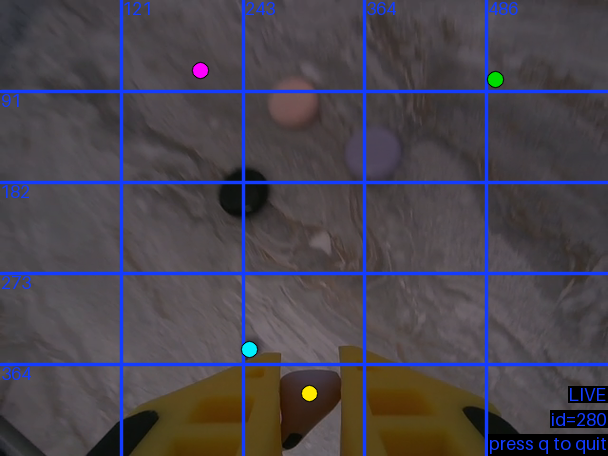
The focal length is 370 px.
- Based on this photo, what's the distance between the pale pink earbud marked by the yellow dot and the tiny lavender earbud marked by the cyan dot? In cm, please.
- 24.2 centimetres
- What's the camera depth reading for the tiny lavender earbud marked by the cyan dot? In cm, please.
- 32.1 centimetres
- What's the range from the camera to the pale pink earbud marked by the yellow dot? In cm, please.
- 9.3 centimetres
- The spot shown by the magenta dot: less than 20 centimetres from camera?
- nope
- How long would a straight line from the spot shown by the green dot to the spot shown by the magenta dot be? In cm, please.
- 30.6 centimetres
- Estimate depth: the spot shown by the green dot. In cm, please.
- 32.8 centimetres
